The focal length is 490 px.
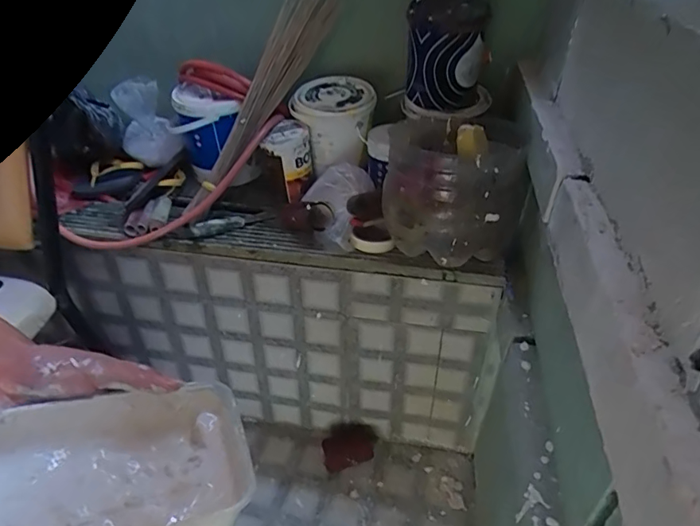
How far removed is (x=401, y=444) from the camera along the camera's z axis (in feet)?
3.860

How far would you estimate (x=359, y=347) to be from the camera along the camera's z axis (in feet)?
3.330

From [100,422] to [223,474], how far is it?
96 millimetres

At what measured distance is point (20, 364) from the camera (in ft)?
1.094

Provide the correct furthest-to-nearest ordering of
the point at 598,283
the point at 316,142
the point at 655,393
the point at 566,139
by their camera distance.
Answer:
the point at 316,142 → the point at 566,139 → the point at 598,283 → the point at 655,393

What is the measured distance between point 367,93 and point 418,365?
576mm

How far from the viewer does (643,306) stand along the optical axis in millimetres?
390

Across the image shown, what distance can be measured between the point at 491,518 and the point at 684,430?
0.830 m

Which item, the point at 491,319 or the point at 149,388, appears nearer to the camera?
the point at 149,388

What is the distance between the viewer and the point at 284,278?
936 millimetres

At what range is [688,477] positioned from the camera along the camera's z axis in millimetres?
280

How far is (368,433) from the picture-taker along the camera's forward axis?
1.164 m

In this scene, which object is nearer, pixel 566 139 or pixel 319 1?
pixel 566 139

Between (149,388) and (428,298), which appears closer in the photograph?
(149,388)

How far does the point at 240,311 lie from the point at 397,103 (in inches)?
21.07

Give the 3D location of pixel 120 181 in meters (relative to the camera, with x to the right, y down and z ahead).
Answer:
(-0.509, -0.180, 1.083)

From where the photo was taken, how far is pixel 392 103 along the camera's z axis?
3.297ft

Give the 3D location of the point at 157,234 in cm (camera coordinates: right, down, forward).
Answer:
(-37.0, -5.5, 93.8)

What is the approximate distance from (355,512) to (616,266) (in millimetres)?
843

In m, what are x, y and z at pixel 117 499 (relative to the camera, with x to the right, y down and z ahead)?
(-0.150, 0.152, 0.313)

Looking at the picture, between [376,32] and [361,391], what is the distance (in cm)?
76.5

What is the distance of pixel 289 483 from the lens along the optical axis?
1.111m

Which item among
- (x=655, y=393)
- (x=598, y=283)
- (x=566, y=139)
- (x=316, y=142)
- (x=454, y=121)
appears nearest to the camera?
(x=655, y=393)
